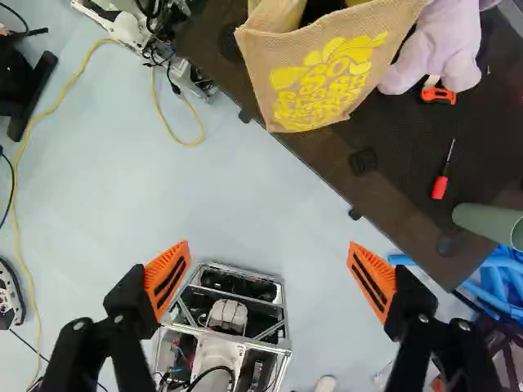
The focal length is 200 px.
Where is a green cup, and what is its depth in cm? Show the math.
Pixel: (484, 224)
Endpoints: (486, 237), (491, 206)
Span in pixels = √((491 - 486)² + (237 - 206)²) = 31 px
Actual span ≈ 7.7 cm
Depth = focal length · actual span / span in pixels = 200 · 7.7 / 31 = 49.7 cm
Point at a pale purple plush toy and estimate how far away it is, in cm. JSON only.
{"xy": [442, 48], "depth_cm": 38.7}
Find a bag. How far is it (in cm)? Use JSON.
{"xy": [313, 73], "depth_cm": 27.9}
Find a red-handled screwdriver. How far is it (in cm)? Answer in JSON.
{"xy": [440, 184], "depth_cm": 53.4}
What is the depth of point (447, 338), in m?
0.10
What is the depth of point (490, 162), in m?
0.54
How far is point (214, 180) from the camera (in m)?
1.21
